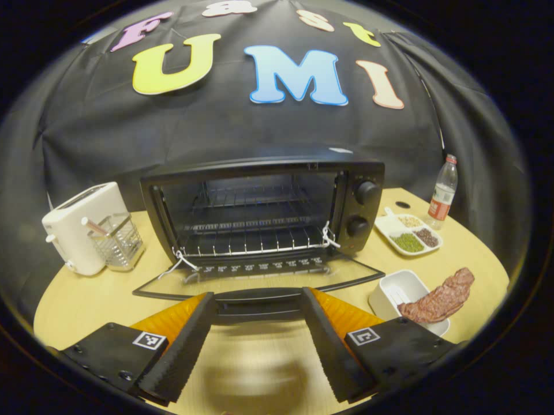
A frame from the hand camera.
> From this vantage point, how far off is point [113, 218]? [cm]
29.7 centimetres
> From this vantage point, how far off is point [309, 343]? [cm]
16.2 centimetres
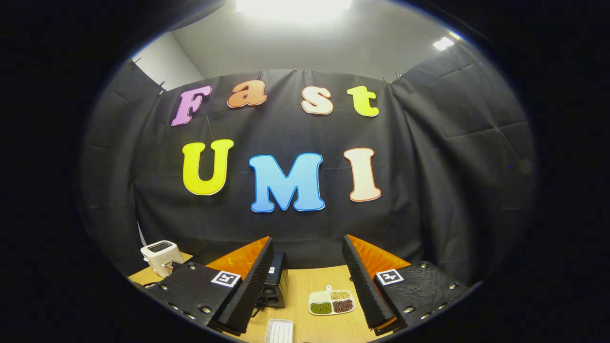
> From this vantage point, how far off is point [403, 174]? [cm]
69.0 centimetres
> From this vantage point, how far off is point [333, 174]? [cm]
70.3 centimetres
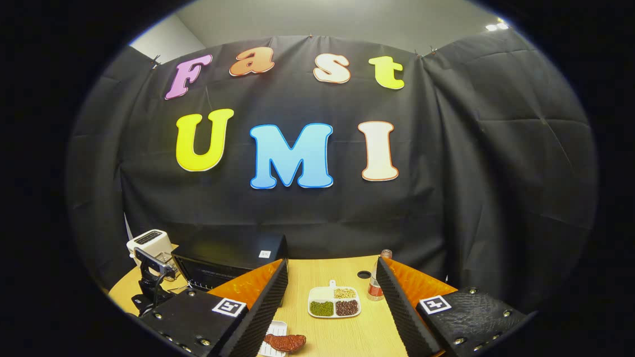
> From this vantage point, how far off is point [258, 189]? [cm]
69.2 centimetres
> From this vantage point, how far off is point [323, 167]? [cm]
70.6 centimetres
